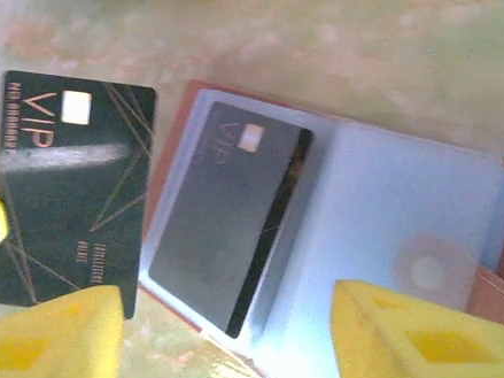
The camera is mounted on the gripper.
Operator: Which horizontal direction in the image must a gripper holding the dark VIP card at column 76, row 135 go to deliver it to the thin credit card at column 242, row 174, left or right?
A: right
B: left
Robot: A
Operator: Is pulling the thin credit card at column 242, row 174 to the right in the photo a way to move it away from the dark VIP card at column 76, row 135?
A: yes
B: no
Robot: A
